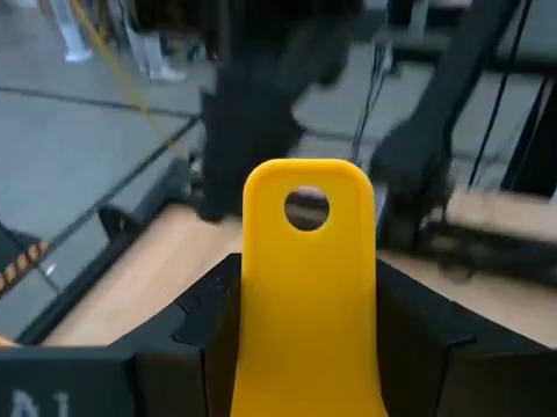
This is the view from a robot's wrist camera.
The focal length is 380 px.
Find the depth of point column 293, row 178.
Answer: I'd estimate 92 millimeters.
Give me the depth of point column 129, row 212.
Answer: Roughly 557 millimeters.
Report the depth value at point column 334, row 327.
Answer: It's roughly 88 millimeters from the lens.
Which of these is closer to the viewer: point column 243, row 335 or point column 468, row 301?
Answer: Point column 243, row 335 is nearer the lens.
